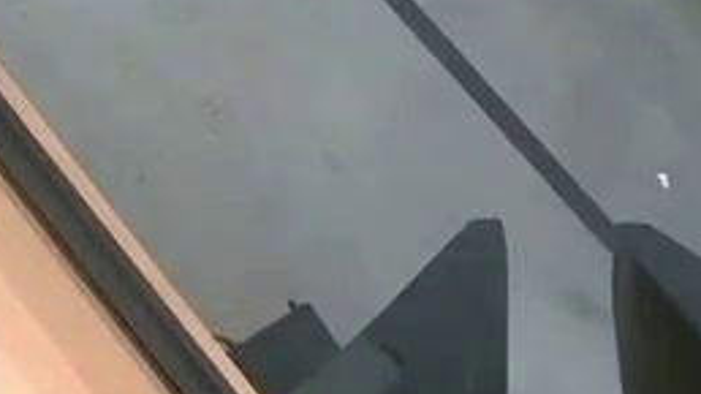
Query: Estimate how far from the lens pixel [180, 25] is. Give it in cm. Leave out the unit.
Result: 173.2
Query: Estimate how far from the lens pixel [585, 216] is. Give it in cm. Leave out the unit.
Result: 192.2
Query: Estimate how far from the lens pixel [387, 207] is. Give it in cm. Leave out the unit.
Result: 171.8
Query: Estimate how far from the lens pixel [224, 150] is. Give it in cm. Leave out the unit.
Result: 163.5
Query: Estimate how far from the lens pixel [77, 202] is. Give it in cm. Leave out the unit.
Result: 51.1
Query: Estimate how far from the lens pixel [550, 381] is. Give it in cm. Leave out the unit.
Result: 167.9
